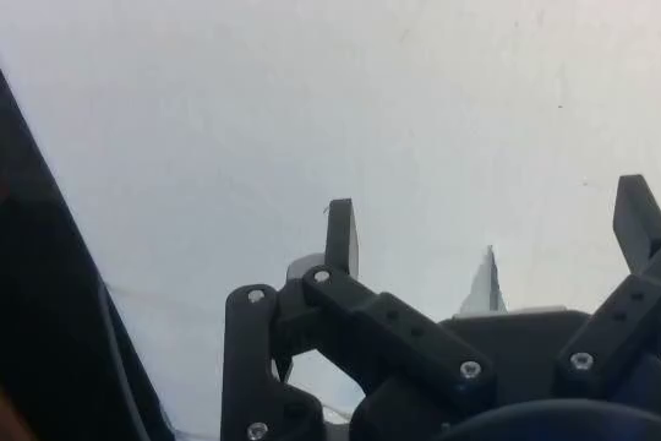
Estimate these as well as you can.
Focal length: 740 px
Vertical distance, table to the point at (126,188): 0.0 cm
